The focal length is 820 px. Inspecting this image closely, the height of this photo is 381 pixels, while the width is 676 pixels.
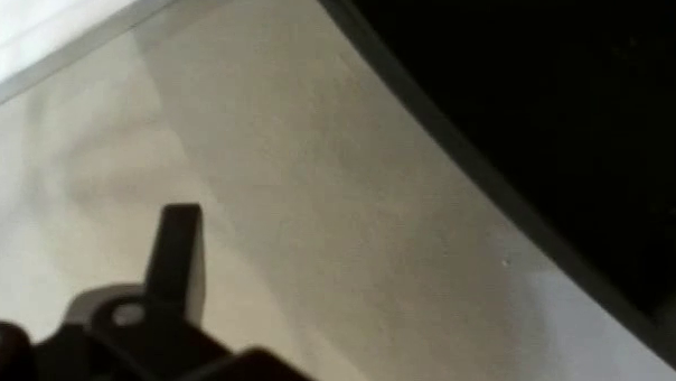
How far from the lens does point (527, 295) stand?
12.68 inches

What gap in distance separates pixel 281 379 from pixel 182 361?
1.6 centimetres

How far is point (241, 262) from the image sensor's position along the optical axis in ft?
0.97

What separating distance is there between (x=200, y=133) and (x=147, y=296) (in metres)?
0.20

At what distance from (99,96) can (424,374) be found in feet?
0.52

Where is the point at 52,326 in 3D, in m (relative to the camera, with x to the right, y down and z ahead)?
(-0.094, 0.045, 0.265)

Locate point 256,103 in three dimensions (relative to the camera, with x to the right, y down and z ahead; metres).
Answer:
(-0.033, -0.035, 0.327)

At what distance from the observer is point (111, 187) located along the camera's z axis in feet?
0.96

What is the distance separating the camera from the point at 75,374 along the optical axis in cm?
11.0

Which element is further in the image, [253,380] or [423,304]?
[423,304]

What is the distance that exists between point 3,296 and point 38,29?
0.339 feet

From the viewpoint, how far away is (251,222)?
0.30 metres

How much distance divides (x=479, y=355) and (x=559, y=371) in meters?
0.03

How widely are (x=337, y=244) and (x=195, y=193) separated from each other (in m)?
0.06

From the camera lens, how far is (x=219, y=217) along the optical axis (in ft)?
0.99

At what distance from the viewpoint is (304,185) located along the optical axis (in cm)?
31.8

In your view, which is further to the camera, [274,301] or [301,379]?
[274,301]

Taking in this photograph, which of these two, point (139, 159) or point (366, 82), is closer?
point (139, 159)

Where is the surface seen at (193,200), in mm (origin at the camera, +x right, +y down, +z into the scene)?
(-54, 3, 301)

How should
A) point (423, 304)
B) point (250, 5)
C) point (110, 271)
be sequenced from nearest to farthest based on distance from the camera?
point (110, 271) < point (423, 304) < point (250, 5)

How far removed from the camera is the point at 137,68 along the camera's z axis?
0.32m

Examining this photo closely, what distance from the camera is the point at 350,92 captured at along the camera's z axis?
0.34 metres

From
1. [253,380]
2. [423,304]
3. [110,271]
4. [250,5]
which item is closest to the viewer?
[253,380]
